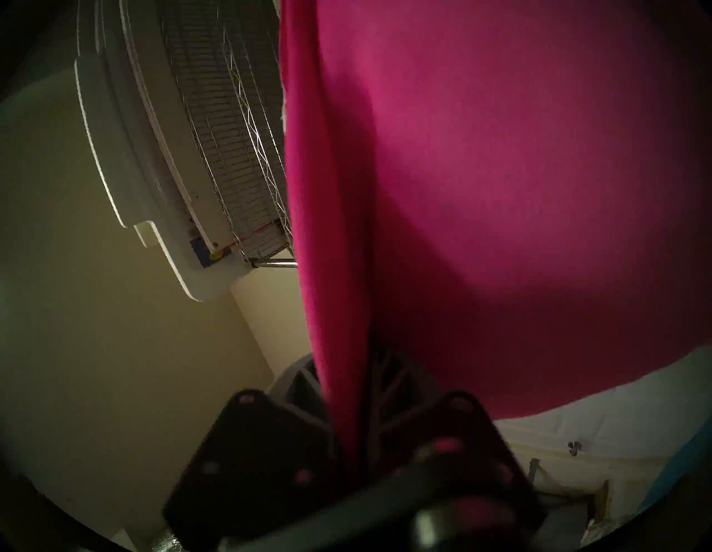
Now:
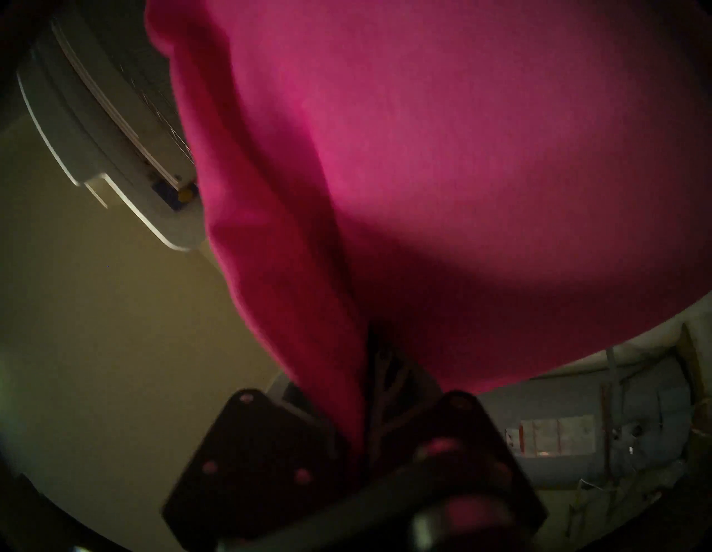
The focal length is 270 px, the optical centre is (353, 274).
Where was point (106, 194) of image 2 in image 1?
[148, 237]
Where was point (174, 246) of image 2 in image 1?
[192, 296]
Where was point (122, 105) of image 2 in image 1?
[183, 163]
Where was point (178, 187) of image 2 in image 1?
[213, 251]
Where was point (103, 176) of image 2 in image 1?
[149, 222]
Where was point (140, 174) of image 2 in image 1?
[182, 228]
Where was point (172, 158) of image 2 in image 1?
[215, 225]
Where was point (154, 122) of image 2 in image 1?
[208, 187]
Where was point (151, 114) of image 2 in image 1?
[207, 179]
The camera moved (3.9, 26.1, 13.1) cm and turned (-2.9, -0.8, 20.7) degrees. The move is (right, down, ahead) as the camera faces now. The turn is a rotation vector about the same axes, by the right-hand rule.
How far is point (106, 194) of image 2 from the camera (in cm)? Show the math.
Match in image 1: (148, 237)
Lens distortion: too large to triangulate
Estimated depth ≈ 55.6 cm
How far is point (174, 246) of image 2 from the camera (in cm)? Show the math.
Match in image 1: (192, 296)
Lens distortion: too large to triangulate
Estimated depth ≈ 64.1 cm
